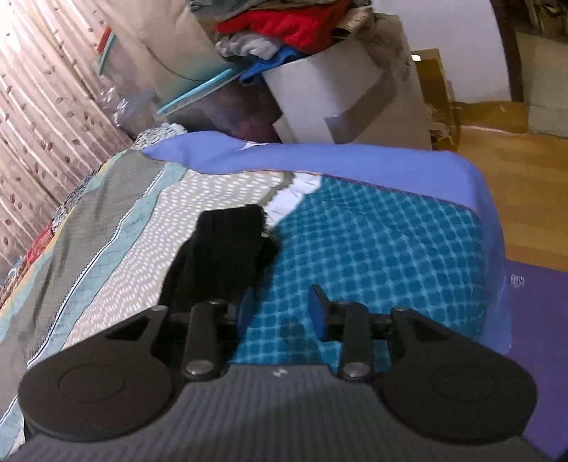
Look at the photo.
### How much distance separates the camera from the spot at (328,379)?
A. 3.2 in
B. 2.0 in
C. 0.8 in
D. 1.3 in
B

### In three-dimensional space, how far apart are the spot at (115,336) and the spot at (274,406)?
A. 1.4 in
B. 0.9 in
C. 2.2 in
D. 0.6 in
C

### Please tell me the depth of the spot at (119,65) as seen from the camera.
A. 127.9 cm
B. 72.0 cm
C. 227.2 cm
B

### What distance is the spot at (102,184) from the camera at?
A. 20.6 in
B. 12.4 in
A

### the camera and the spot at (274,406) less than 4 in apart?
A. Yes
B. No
A

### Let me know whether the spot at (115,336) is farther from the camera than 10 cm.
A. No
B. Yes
A

